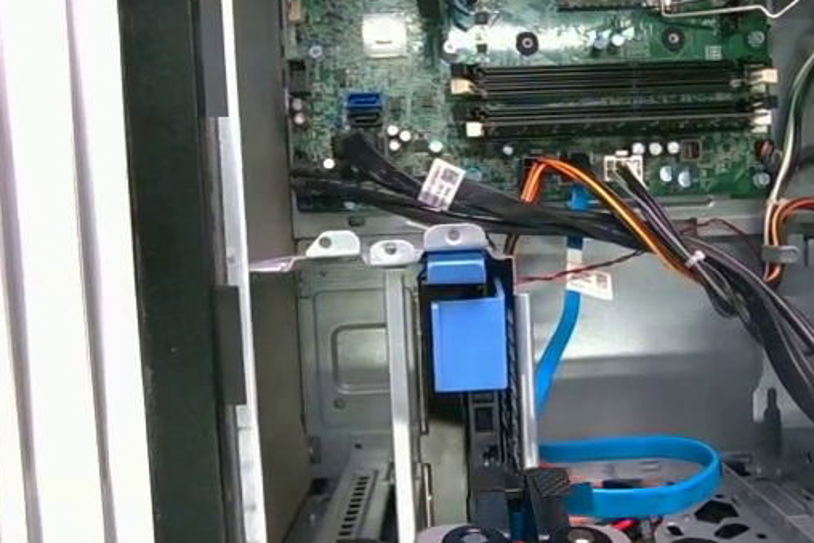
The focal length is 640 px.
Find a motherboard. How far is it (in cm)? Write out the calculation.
Position in the image: (473, 24)
Opposite edges: (286, 28), (766, 28)
Size in pixels = 766 − 286 = 480 px
Actual size ≈ 24.7 cm
Distance = focal length × actual size ÷ size in pixels = 640 × 24.7 ÷ 480 = 32.9 cm
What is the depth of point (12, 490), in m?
0.337
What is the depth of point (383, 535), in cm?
26.0
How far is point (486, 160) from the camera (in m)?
0.322
